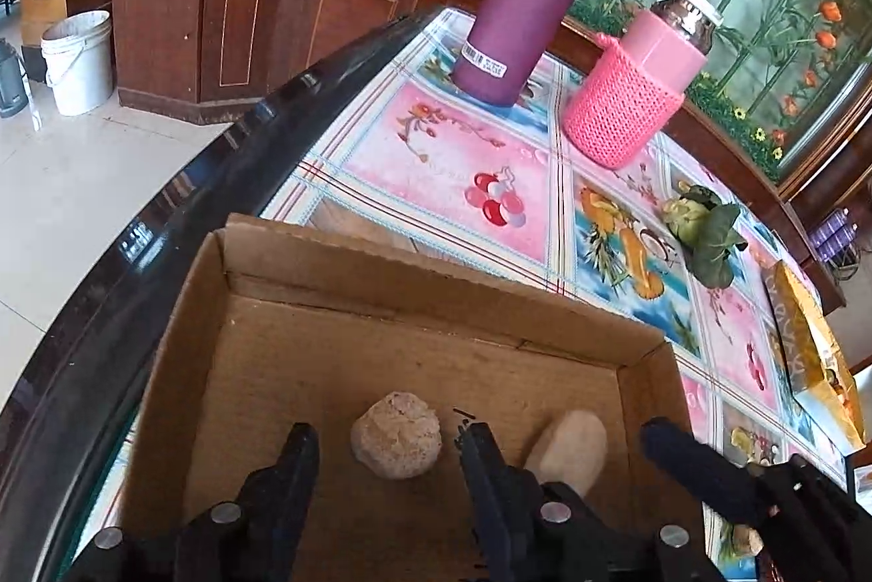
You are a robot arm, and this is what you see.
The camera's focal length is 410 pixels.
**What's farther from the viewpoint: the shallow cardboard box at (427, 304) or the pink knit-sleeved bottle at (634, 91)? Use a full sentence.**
Of the shallow cardboard box at (427, 304) and the pink knit-sleeved bottle at (634, 91), the one with the larger depth is the pink knit-sleeved bottle.

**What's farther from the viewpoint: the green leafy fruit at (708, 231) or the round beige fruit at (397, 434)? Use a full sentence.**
Of the green leafy fruit at (708, 231) and the round beige fruit at (397, 434), the one with the larger depth is the green leafy fruit.

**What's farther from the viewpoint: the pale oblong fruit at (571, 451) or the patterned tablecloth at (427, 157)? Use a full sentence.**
Of the pale oblong fruit at (571, 451) and the patterned tablecloth at (427, 157), the one with the larger depth is the patterned tablecloth.

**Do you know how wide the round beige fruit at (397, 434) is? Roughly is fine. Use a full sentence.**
Width-wise, the round beige fruit at (397, 434) comes in at 3 centimeters.

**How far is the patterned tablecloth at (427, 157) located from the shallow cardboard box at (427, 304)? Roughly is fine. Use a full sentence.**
The 3D distance between the patterned tablecloth at (427, 157) and the shallow cardboard box at (427, 304) comes to 12 centimeters.

